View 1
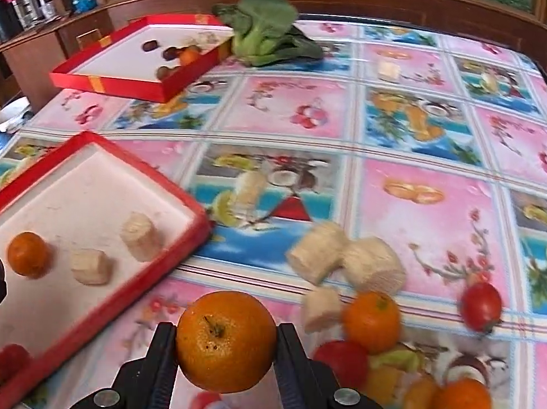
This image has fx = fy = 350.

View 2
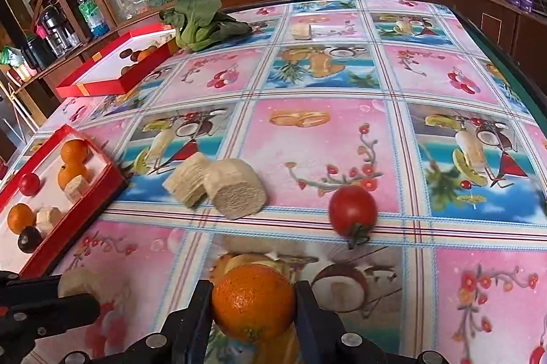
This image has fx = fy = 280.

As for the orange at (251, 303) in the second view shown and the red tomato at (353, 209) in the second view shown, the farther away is the red tomato.
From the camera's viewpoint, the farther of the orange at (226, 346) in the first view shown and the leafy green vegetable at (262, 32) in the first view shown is the leafy green vegetable.
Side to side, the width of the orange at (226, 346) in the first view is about three centimetres.
